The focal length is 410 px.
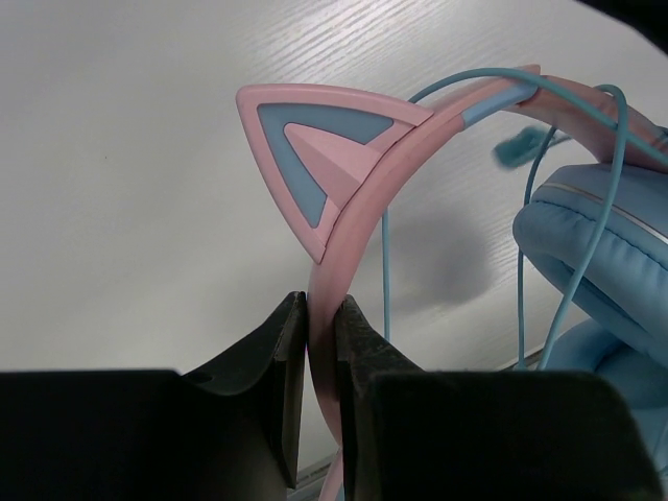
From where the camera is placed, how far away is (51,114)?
0.266m

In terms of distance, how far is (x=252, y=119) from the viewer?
0.109 metres

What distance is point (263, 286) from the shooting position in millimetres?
294

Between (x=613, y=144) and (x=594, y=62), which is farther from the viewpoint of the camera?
(x=594, y=62)

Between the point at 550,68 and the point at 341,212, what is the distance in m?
0.241

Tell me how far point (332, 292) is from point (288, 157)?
1.62 inches

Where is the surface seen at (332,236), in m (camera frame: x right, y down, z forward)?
(-0.001, -0.006, 0.118)

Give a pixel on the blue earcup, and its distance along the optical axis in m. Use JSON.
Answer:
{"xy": [595, 252], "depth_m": 0.121}

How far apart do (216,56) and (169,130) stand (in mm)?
57

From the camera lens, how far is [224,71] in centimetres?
26.6

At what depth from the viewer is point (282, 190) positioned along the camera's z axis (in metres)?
0.114

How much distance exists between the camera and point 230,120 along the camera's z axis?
27.2cm

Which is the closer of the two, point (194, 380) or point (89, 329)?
point (194, 380)

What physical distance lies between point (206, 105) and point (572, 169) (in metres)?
0.225

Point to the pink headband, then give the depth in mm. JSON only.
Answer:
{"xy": [355, 199], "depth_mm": 115}

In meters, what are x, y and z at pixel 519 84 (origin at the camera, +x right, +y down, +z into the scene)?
(0.050, -0.048, 0.112)

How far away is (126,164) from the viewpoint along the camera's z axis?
10.79 inches

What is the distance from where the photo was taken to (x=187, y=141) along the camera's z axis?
0.896 ft

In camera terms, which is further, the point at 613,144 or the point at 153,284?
the point at 153,284
